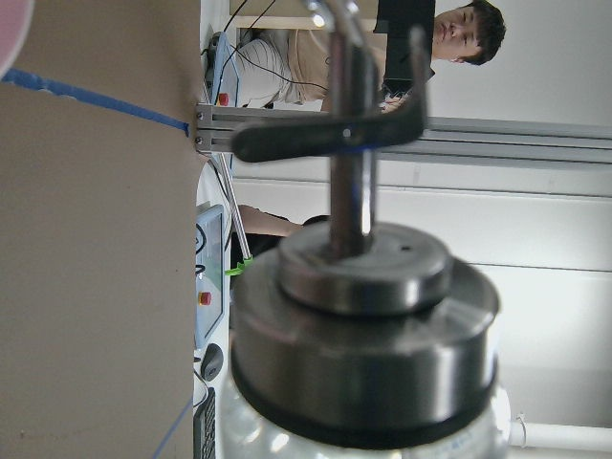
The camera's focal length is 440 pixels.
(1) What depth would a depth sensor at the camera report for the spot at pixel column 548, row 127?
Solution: Looks like 0.575 metres.
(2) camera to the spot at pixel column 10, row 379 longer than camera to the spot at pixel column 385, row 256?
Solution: Yes
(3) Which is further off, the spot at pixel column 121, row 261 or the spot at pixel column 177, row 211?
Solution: The spot at pixel column 177, row 211, it's more distant.
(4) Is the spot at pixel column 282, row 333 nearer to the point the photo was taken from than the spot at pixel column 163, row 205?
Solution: Yes
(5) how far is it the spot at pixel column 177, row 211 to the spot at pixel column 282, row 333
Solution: Estimated: 0.447 metres.
